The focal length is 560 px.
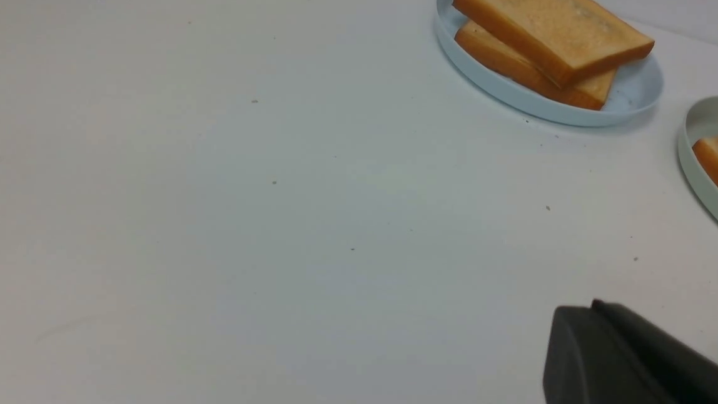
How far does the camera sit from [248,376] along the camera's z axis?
8.70 inches

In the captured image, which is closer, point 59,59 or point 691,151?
point 59,59

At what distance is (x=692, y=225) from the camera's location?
35.1 centimetres

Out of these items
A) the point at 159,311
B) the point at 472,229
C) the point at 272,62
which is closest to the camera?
the point at 159,311

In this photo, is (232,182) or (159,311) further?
(232,182)

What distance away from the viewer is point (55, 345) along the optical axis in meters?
0.213

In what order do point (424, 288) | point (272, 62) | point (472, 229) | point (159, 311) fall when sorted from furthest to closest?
1. point (272, 62)
2. point (472, 229)
3. point (424, 288)
4. point (159, 311)

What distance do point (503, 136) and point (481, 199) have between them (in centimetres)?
6.7

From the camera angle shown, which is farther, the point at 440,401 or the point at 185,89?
the point at 185,89

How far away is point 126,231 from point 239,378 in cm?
8.6

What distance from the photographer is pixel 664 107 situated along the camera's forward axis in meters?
0.446

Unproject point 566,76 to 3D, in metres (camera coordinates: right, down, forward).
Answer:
(0.140, -0.085, 0.381)

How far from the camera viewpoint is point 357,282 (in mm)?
263

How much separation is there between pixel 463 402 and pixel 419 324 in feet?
0.126

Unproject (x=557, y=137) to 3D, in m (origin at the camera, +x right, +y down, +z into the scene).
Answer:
(0.135, -0.044, 0.383)

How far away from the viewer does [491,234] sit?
30.5 cm

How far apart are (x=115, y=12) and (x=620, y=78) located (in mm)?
373

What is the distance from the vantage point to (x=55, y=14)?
348 millimetres

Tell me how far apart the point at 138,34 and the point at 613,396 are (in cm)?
34.9

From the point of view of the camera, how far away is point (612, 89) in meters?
0.437

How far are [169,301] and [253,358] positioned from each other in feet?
0.140

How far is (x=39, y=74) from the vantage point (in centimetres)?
31.0

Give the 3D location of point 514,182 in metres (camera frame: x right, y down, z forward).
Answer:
(0.094, -0.012, 0.339)
